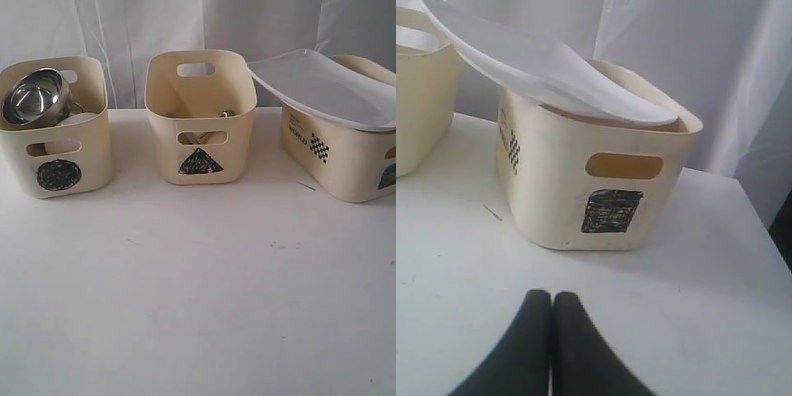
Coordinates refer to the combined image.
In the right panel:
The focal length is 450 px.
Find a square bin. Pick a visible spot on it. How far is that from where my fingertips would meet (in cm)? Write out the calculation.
Where the fingertips would meet: at (549, 319), depth ≈ 12.0 cm
Square bin: at (594, 174), depth ≈ 40.5 cm
Forward = object depth − fingertip depth = 40.5 − 12.0 = 28.5 cm
Right of the fingertips ≈ 3.8 cm
Down from the fingertips ≈ -5.5 cm
Straight-line distance = √(forward² + right² + down²) = √(28.5² + 3.8² + (-5.5)²) = 29.3 cm
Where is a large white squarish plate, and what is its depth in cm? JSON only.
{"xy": [534, 60], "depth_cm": 52.7}
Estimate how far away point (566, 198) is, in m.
0.41
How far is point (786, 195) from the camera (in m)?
0.78
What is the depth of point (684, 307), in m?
0.42
